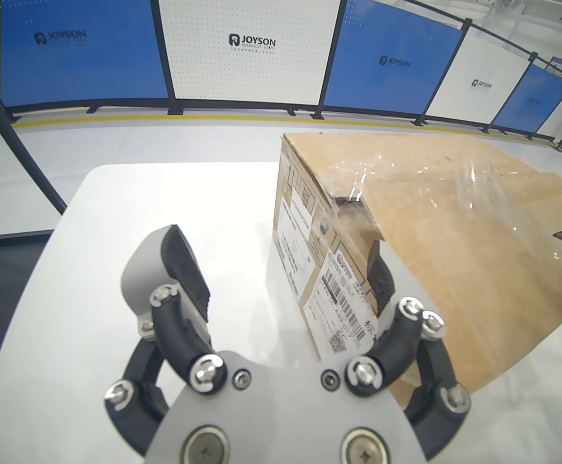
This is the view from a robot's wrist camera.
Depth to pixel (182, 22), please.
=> Approx. 1.51 m
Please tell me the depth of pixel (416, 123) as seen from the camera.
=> Approx. 2.71 m
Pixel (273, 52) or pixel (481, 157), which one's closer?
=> Pixel (481, 157)
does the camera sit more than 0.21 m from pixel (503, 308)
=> No
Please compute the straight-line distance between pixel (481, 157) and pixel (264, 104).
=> Approx. 2.36 m
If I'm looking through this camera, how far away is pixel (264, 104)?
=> Approx. 2.18 m
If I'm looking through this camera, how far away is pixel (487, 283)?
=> Approx. 0.12 m
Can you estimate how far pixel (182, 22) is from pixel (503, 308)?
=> Approx. 2.38 m
